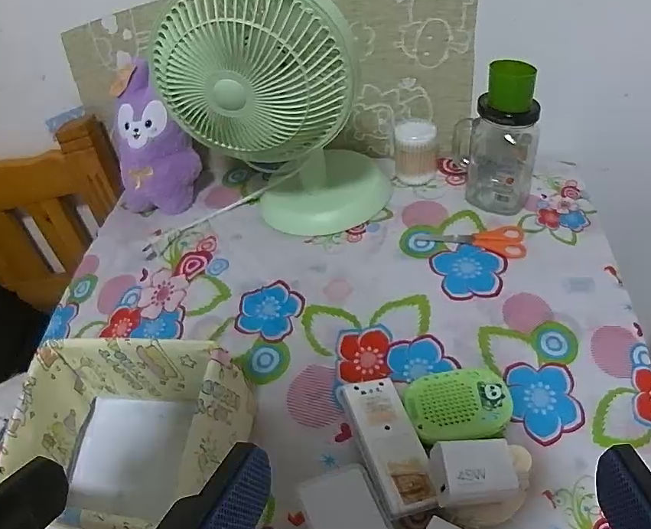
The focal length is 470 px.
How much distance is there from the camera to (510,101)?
0.462 metres

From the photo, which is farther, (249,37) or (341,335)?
(341,335)

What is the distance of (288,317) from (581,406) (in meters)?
0.301

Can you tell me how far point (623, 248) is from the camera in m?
0.735

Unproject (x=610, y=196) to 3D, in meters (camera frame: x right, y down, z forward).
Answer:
(0.461, -0.126, 0.669)

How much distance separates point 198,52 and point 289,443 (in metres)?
0.355

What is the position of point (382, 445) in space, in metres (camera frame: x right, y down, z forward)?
(0.041, 0.139, 0.343)

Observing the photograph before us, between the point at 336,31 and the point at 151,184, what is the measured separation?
0.370 meters

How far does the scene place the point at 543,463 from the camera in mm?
329

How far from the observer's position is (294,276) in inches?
21.01

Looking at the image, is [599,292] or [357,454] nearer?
[357,454]

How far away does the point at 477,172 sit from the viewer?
1.745ft

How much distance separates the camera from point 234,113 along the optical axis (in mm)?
431

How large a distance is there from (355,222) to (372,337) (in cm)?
17.5

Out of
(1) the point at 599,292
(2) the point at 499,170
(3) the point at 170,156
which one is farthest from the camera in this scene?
(3) the point at 170,156

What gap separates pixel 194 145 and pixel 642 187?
0.726 m

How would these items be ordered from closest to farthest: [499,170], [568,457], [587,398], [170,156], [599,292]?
[568,457] → [587,398] → [599,292] → [499,170] → [170,156]

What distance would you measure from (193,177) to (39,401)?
37.8 cm

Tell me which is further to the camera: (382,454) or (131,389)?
(131,389)

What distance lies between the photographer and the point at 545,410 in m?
0.363

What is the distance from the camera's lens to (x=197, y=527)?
0.082 m

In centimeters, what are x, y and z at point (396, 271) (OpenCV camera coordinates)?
(7.8, 0.7, 51.4)

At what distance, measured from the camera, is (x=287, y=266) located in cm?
54.7
